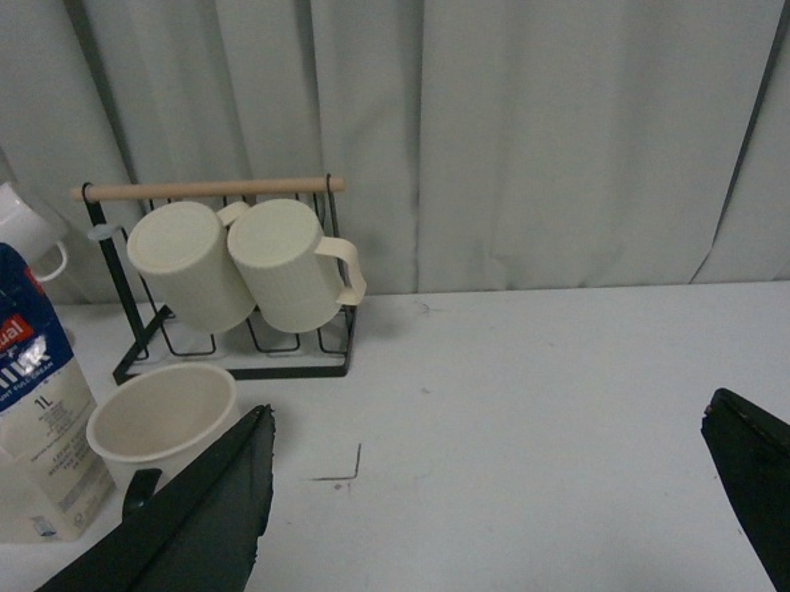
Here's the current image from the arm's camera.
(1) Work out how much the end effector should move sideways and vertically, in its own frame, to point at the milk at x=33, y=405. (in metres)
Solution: Shift 0.247 metres left and 0.150 metres down.
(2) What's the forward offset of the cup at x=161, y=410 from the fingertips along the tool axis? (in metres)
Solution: 0.220 metres more.
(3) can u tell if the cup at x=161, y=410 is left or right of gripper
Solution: For the cup at x=161, y=410, it's left.
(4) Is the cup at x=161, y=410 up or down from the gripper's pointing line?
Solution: It's down in the gripper's frame.
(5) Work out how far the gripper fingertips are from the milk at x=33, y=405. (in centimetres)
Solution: Around 33.2 centimetres, I'd say.
